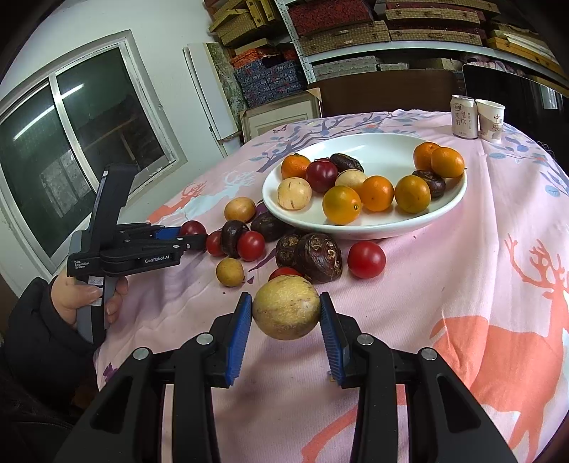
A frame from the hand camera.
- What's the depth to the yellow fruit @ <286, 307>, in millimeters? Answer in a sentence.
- Measured from the camera, the yellow fruit @ <286, 307> is 111 millimeters away.
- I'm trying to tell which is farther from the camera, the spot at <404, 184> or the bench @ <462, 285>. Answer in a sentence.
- Out of the spot at <404, 184> and the bench @ <462, 285>, the one further from the camera is the spot at <404, 184>.
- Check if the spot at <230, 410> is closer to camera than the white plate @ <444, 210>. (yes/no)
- yes
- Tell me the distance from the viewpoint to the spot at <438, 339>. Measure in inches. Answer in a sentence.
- The estimated depth of the spot at <438, 339> from the camera is 3.8 inches.
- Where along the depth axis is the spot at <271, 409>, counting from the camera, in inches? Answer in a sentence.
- The spot at <271, 409> appears at a camera distance of 4.2 inches.
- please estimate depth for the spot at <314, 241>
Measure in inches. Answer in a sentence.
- The estimated depth of the spot at <314, 241> from the camera is 6.6 inches.
